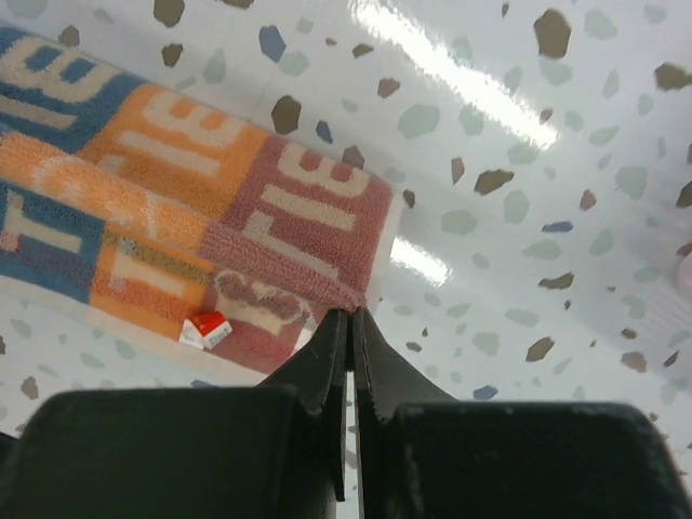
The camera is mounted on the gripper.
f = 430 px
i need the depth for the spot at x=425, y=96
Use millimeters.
206

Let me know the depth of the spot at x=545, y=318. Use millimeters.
255

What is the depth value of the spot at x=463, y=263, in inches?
9.5

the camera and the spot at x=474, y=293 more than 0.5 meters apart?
no

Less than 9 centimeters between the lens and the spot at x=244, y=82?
no

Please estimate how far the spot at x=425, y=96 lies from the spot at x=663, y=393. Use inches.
9.7

